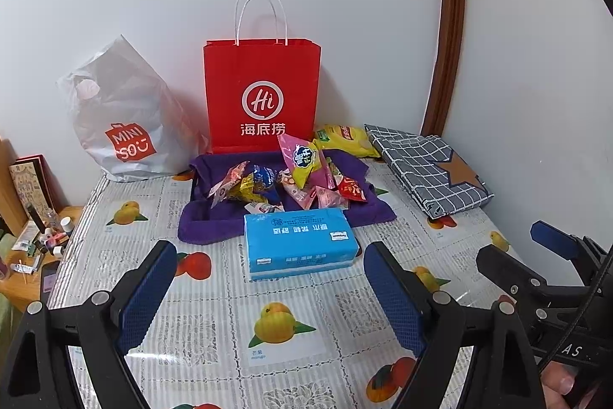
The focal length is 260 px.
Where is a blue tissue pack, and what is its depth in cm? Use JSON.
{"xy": [301, 241], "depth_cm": 34.4}
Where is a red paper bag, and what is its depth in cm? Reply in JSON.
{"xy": [259, 84], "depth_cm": 49.5}
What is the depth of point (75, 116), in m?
0.401
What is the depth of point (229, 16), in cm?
51.4
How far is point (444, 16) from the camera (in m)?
0.541
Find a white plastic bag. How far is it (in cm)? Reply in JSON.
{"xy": [128, 119], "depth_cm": 42.7}
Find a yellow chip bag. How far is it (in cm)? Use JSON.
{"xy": [351, 140], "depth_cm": 63.8}
